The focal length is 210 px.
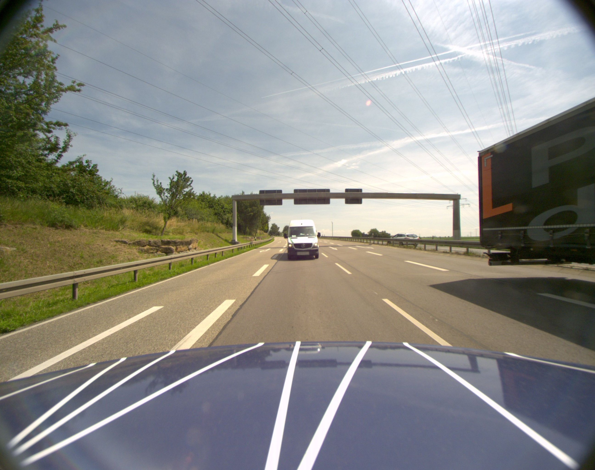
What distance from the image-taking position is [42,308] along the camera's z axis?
5469 millimetres

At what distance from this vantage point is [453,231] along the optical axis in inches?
1055

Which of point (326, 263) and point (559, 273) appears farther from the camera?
point (326, 263)

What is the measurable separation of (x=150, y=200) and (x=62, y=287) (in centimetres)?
1733

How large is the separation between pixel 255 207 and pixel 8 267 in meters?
31.2

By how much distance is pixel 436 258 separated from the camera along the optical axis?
12.1 m

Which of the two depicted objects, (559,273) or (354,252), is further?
(354,252)

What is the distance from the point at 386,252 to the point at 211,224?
68.5ft

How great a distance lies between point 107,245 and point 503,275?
677 inches

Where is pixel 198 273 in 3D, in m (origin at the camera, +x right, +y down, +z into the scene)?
(-4.61, 1.67, 9.65)

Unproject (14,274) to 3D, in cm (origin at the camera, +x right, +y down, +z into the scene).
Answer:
(-840, 111, 618)

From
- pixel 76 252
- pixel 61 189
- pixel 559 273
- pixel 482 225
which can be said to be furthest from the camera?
pixel 61 189

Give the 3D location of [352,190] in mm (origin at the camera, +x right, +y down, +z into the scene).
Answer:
(7152, -6185, 27596)

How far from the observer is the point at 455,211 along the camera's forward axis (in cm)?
2680

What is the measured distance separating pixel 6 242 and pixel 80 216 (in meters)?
4.21

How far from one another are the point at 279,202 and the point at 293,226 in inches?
568

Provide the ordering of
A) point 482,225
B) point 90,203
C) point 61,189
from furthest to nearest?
point 90,203 → point 61,189 → point 482,225

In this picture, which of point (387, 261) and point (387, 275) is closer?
point (387, 275)

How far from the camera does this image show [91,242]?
32.5 ft

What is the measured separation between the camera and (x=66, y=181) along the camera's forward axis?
10920 mm

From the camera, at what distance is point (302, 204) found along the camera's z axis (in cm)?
2772

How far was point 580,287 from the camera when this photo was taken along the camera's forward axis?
18.8ft

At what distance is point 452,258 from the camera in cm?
1191
